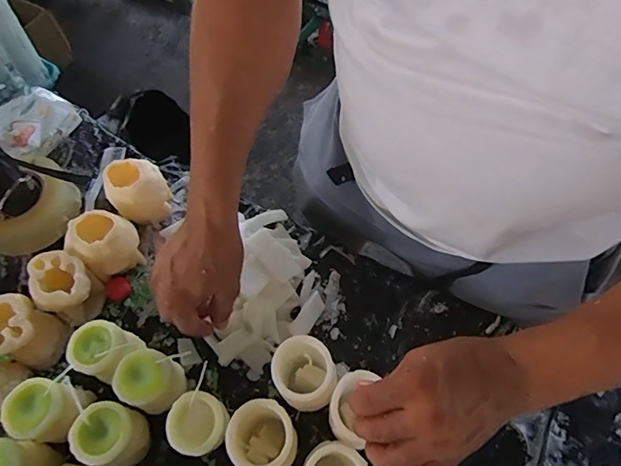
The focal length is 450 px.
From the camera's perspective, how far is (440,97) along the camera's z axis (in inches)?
9.78

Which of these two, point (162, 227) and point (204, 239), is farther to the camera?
point (162, 227)

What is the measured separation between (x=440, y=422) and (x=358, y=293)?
0.862 feet

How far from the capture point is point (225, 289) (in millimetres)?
451

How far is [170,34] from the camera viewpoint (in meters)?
1.995

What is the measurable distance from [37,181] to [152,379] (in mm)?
355

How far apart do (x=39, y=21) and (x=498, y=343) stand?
207.3 cm

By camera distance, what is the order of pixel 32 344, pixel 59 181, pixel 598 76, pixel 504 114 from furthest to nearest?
pixel 59 181 → pixel 32 344 → pixel 504 114 → pixel 598 76

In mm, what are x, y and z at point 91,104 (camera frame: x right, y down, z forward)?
(-878, -517, 1795)

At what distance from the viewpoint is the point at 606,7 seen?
6.35 inches

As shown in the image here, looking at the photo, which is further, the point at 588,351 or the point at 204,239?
the point at 204,239

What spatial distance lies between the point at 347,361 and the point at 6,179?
51.7 centimetres

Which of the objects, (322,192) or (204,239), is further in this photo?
(322,192)

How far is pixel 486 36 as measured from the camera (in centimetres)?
20.0

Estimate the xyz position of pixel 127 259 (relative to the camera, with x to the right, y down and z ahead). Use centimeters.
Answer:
(-23.3, 3.3, 58.0)

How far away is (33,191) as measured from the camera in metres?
0.616

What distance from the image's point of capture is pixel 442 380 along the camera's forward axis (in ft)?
1.121

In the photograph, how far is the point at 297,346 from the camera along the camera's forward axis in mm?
462

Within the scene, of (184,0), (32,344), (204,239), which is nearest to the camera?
(204,239)

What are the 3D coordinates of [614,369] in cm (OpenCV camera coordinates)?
(21.2, 9.5, 32.0)

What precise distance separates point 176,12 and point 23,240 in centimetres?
178.3

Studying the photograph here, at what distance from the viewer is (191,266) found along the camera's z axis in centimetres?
42.8

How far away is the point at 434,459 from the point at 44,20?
83.19 inches
